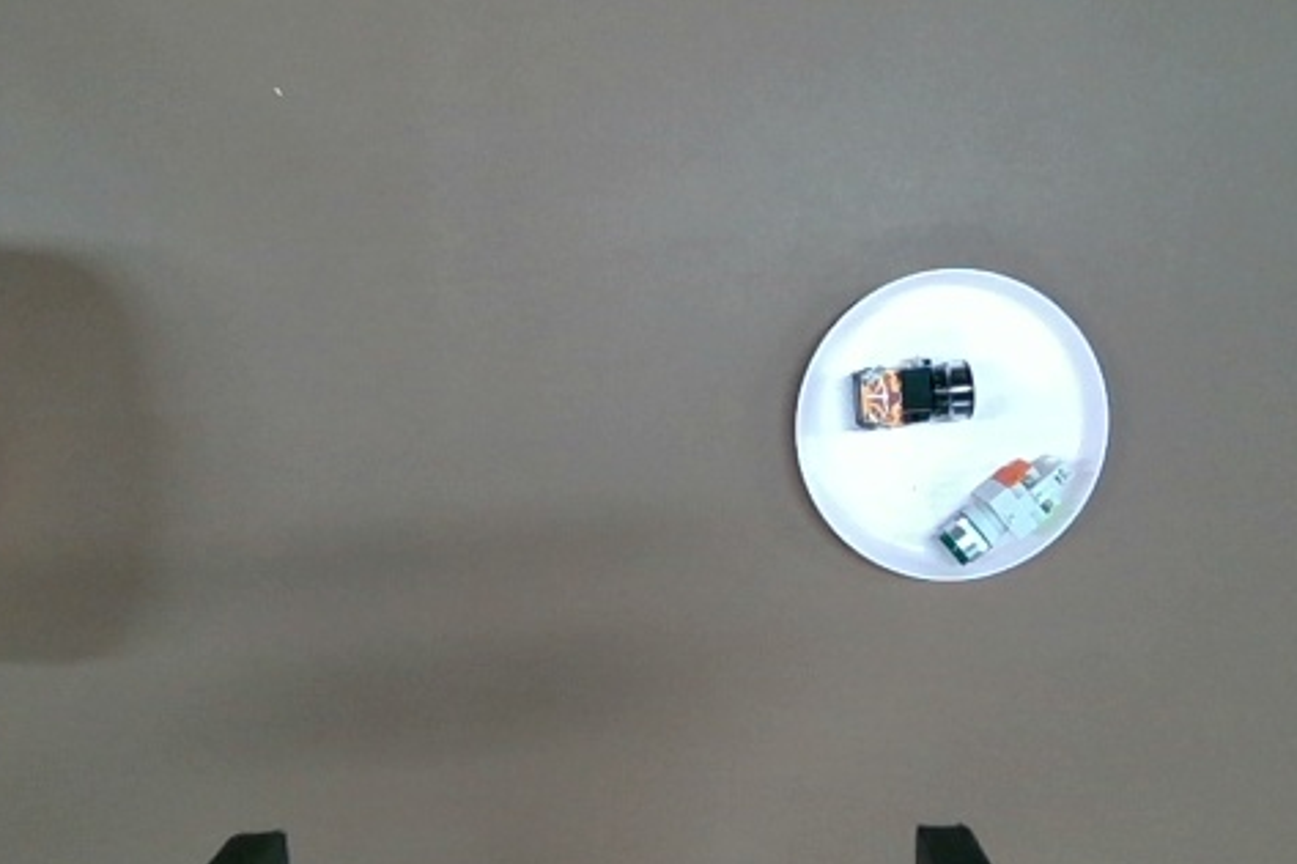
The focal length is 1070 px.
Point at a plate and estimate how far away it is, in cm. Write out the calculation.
Pixel: (881, 486)
Edges: (796, 425), (1106, 425)
Apparent span = 1106 − 796 = 310 px
Actual span ≈ 18.4 cm
Distance from the camera = focal length × actual span / apparent span = 1070 × 18.4 / 310 = 63.5 cm
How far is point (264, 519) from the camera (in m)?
0.652
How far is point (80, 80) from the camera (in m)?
0.622
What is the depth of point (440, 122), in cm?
62.3
